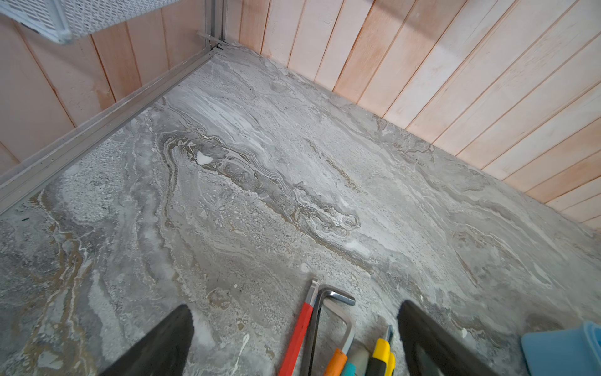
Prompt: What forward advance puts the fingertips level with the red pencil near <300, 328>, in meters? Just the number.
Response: 0.064

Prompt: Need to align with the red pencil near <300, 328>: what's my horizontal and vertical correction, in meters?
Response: right: 0.007; down: 0.110

